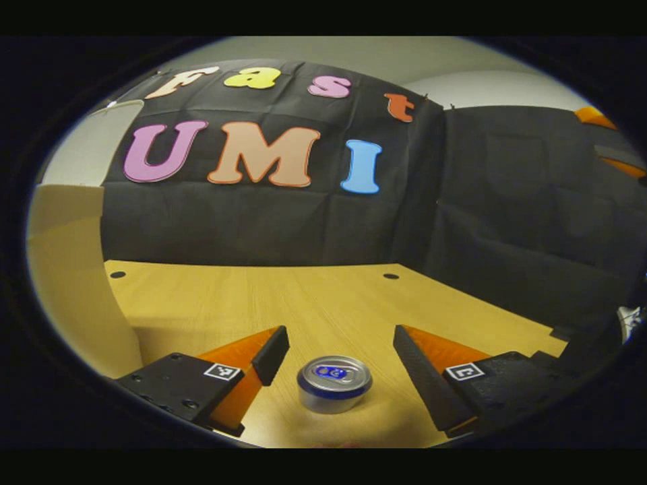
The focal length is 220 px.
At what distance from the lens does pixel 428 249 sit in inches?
32.56

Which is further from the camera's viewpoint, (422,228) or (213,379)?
(422,228)

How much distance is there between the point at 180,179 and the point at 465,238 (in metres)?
1.046

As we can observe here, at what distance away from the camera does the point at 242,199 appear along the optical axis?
0.664 m

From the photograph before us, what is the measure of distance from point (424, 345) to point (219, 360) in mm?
112

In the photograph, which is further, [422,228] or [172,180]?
[422,228]

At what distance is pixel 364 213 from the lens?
0.827 metres

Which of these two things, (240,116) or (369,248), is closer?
(240,116)

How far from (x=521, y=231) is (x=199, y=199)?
3.774 feet

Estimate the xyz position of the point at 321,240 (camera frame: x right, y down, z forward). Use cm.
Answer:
(-0.9, -0.7, 80.5)

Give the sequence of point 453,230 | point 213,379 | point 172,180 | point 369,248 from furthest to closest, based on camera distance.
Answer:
1. point 369,248
2. point 453,230
3. point 172,180
4. point 213,379

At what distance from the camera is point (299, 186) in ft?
2.377

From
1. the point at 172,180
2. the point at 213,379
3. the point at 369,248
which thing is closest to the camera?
the point at 213,379

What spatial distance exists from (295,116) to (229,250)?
0.593 m

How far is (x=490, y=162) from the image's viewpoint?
53.9 centimetres

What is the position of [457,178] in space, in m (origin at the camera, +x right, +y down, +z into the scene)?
(0.494, -0.276, 0.649)

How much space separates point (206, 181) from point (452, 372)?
0.756 m

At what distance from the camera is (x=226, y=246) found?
0.682 m

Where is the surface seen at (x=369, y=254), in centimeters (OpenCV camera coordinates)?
(19.7, 6.1, 89.3)

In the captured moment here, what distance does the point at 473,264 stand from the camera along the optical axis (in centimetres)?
68.1

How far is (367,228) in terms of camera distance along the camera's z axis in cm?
85.0

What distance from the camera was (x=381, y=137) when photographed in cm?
73.3

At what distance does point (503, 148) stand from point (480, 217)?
326 mm
